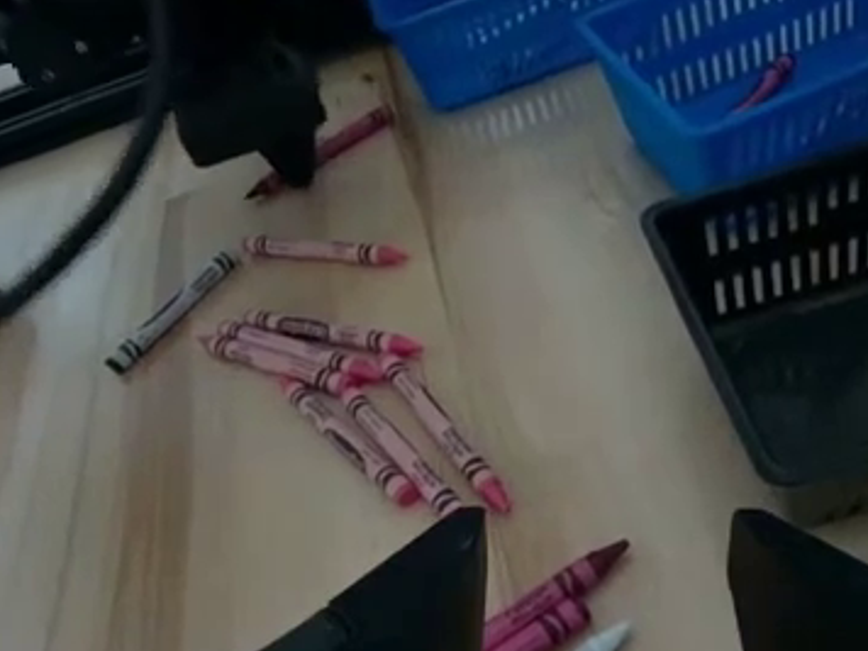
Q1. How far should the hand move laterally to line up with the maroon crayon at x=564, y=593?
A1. 5mm to the left

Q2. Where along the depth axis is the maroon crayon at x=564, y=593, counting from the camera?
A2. ~230mm

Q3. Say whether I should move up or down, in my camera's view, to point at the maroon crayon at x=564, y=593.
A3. Down

